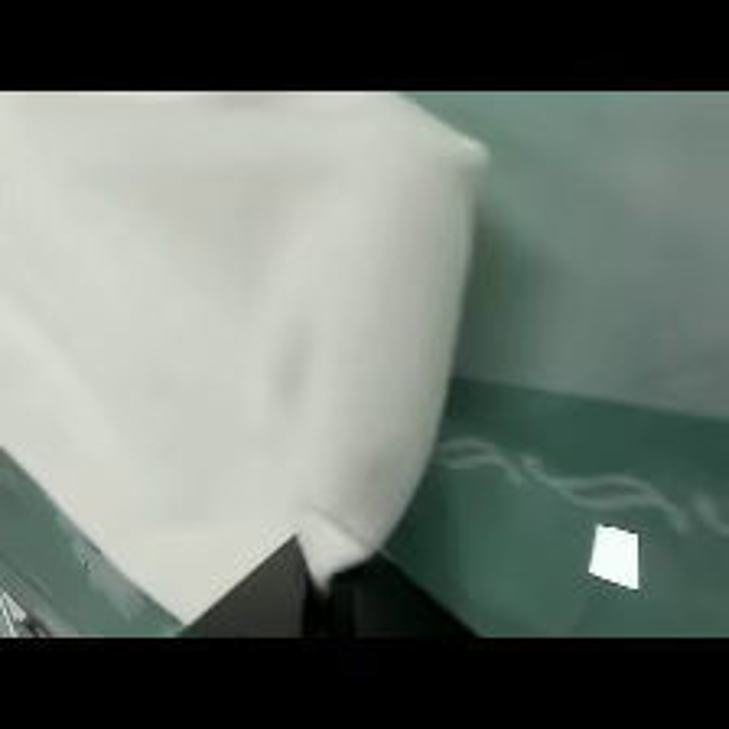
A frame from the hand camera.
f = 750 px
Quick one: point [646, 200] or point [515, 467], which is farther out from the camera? Point [515, 467]
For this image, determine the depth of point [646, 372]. About 139 millimeters
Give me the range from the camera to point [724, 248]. About 122 millimeters
